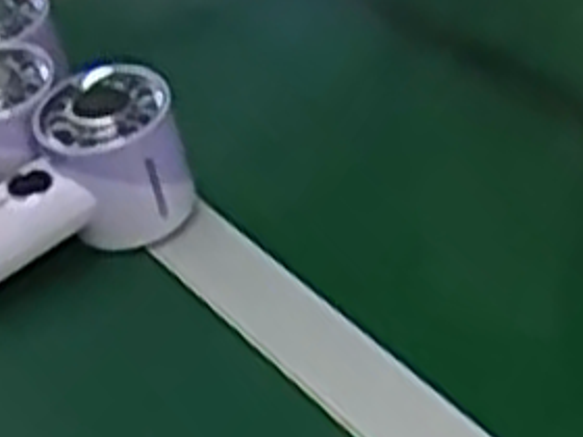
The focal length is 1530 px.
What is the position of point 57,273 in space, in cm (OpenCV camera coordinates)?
(-10.8, 2.5, 69.7)

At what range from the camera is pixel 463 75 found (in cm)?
139.7

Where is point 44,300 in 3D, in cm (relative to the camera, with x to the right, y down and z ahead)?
(-11.3, 3.8, 69.1)

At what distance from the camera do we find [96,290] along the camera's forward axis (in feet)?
2.29

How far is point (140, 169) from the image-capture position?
69.6 centimetres

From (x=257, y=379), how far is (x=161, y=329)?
4.9 cm

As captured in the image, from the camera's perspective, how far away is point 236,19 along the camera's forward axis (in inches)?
47.97

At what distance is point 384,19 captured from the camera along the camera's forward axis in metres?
1.32

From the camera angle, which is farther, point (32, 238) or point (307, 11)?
point (307, 11)

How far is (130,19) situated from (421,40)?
1.072 feet

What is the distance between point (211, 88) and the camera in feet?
4.05

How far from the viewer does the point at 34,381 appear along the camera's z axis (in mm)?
673

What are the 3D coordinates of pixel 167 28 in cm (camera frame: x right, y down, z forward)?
(-9.4, -14.5, 116.3)

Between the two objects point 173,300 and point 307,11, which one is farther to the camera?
point 307,11

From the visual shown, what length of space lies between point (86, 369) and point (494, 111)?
81.3 cm

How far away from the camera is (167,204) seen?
0.71m

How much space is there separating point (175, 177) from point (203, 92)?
1.728 feet

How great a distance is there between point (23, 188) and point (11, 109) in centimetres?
4.9

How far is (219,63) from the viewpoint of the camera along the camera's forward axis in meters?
1.23

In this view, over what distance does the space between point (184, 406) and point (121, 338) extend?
4.2 cm
